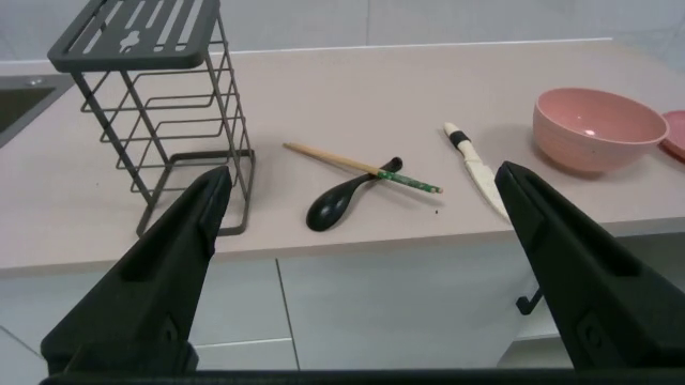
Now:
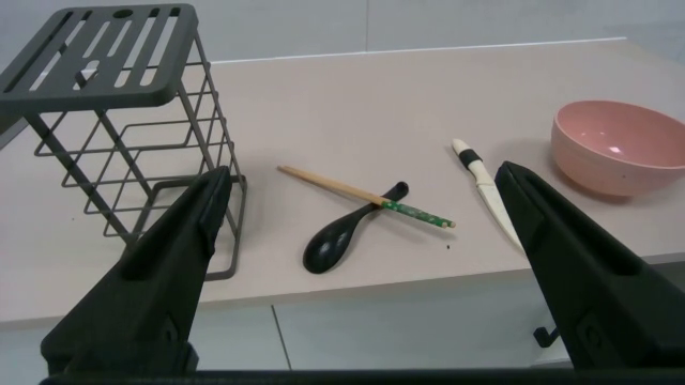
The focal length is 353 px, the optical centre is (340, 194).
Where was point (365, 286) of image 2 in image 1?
[361, 241]
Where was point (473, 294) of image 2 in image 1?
[459, 256]
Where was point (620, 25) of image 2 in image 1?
[606, 26]
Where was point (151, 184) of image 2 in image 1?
[168, 155]
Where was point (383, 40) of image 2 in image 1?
[383, 35]
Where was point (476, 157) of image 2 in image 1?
[465, 138]
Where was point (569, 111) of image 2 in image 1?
[549, 97]
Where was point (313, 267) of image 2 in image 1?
[314, 226]
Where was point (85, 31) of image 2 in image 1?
[123, 9]
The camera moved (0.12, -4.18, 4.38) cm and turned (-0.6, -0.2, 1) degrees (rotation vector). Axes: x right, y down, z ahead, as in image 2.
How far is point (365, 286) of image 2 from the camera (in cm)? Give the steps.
Same point in image 1: (361, 241)
Lens distortion: small
Corrected for the turn = (361, 241) rotated by (0.6, 0.2, -1) degrees = (363, 237)
Parallax in y = 237 - 286 = -49 px
Pixels from centre = 237 - 194 = 43 px
Depth = (focal length × move down - pixels from centre × move ahead) / parallax = (353 × (-4.18) - 43 × 4.38) / (-49) = (-1475.54 - 188.34) / (-49) = -1663.88 / (-49) = 34.0 cm
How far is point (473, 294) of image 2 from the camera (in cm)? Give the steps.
Same point in image 1: (459, 256)
Lens distortion: small
Corrected for the turn = (459, 256) rotated by (0.6, 0.2, -1) degrees = (461, 250)
Parallax in y = 250 - 294 = -44 px
Pixels from centre = 250 - 194 = 56 px
Depth = (focal length × move down - pixels from centre × move ahead) / parallax = (353 × (-4.18) - 56 × 4.38) / (-44) = (-1475.54 - 245.28) / (-44) = -1720.82 / (-44) = 39.1 cm
